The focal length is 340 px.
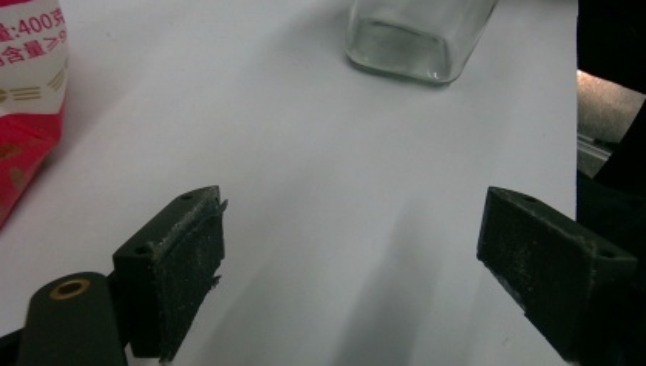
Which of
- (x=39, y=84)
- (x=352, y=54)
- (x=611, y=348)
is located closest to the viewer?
(x=611, y=348)

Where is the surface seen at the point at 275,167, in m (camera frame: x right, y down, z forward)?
(-0.022, -0.007, 0.155)

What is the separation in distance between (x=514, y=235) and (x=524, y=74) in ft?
0.629

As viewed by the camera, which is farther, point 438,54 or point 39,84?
point 438,54

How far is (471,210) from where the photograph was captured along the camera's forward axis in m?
0.154

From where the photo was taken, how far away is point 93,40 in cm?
19.4

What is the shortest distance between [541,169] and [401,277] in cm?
10.5

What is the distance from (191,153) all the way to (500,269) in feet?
0.427

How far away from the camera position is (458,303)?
12.8cm

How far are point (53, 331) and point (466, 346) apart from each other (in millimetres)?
120

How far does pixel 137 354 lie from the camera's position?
0.066 meters

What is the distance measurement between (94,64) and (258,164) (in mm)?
115

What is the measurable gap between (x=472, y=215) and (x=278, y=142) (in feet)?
0.319

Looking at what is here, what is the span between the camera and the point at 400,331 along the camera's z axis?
11.9 centimetres

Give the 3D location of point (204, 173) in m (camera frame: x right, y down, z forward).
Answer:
(-0.052, -0.004, 0.147)

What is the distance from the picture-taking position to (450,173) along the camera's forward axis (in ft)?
0.545

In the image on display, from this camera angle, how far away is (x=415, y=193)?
0.512 ft

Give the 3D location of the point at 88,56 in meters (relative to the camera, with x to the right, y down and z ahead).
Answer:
(-0.131, -0.071, 0.185)

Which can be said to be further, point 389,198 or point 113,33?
point 113,33

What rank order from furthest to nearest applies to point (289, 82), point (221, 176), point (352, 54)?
point (352, 54) > point (289, 82) > point (221, 176)

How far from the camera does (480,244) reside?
95mm

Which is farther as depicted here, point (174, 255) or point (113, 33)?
point (113, 33)

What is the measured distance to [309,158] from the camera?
0.525 ft
